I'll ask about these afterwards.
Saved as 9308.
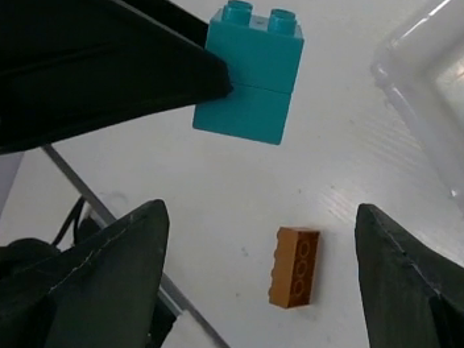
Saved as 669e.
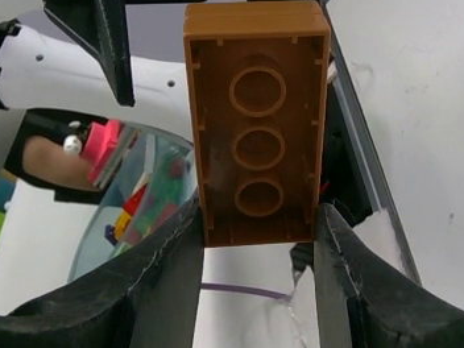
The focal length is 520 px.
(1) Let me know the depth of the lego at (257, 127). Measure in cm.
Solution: 13
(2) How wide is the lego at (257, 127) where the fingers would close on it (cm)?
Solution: 3
